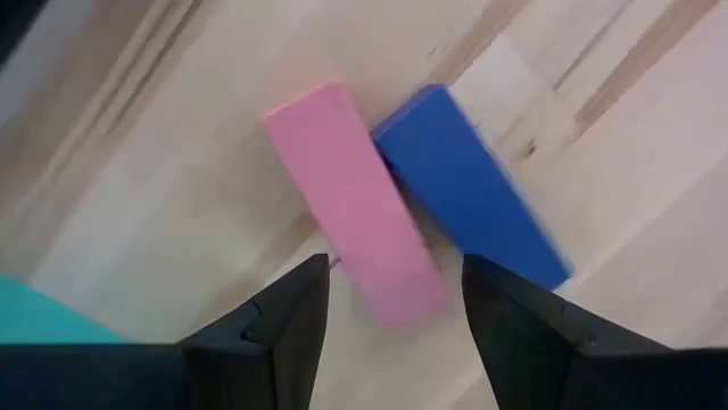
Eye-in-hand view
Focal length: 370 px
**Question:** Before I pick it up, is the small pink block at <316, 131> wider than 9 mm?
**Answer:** Yes

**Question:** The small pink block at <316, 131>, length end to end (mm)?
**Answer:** Around 69 mm

